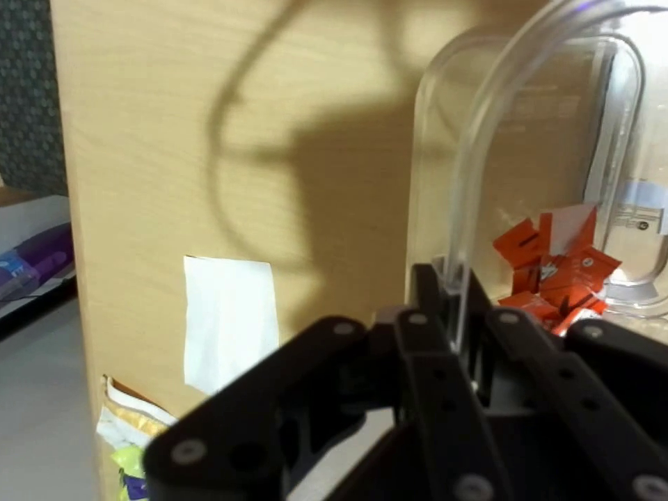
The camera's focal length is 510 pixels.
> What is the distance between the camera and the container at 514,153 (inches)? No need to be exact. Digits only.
15
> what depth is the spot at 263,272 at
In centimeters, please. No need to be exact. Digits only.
50
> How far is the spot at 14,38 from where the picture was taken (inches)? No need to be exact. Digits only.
34
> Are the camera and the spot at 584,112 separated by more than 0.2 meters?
Yes
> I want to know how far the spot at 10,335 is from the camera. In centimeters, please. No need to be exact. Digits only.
117
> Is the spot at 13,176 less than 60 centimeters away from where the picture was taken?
No
